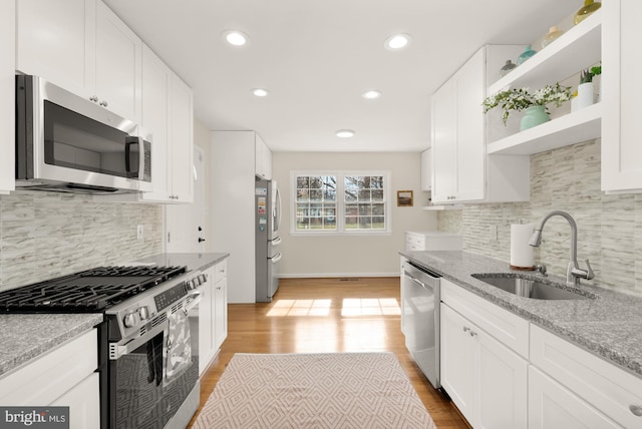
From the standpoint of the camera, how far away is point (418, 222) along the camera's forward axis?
6.29 meters

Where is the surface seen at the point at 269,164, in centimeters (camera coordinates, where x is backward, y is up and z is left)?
(-580, 88, 92)

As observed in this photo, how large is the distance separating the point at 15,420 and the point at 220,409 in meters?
1.48

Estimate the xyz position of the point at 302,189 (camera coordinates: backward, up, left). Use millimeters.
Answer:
(-6227, 470, 355)

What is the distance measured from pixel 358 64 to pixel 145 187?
1.77 metres

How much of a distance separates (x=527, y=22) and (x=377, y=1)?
3.16 ft

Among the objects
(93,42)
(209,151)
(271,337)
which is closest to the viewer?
(93,42)

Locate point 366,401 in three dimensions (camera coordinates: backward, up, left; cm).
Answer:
(-227, -130, -32)

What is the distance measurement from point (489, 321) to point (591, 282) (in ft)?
2.14

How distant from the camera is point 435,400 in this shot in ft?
7.38

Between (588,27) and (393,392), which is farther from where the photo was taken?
(393,392)

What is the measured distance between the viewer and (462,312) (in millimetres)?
1855

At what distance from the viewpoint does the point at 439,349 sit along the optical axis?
220 cm

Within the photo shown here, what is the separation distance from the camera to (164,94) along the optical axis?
2430mm

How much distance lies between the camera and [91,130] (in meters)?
1.52

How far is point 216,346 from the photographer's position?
267cm

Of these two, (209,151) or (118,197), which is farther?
(209,151)

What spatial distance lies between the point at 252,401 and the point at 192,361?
57 cm

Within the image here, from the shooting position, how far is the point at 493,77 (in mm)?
2225

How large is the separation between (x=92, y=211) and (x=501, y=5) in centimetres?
274

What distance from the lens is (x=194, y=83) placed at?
290 cm

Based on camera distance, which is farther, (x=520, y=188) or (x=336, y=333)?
(x=336, y=333)

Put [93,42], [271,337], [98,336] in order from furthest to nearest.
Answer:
1. [271,337]
2. [93,42]
3. [98,336]
